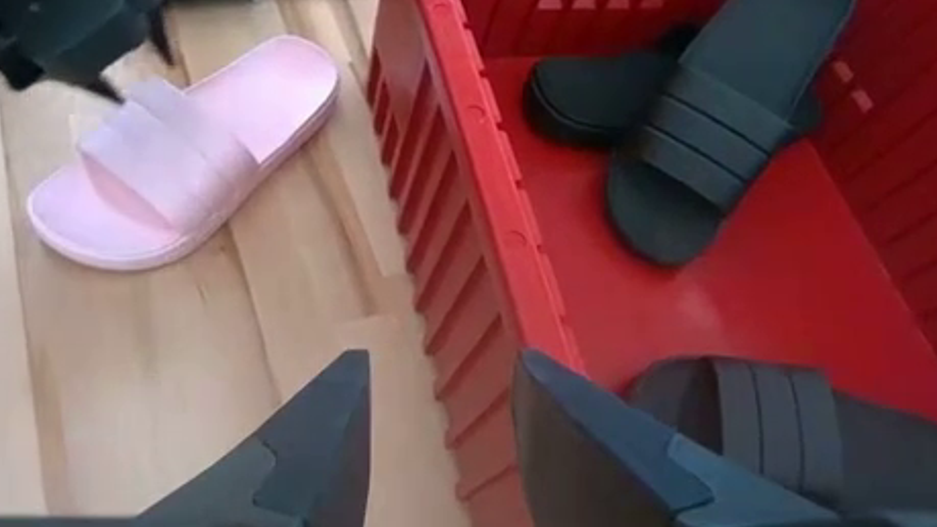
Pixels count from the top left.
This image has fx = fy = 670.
hey, in this photo is the black slide at (715, 129) on the left or right side of the pink slide at (184, 150)?
=> right
Is the pink slide at (184, 150) narrow enough for the fingers, given they open to 200 mm? Return a boolean.
=> true
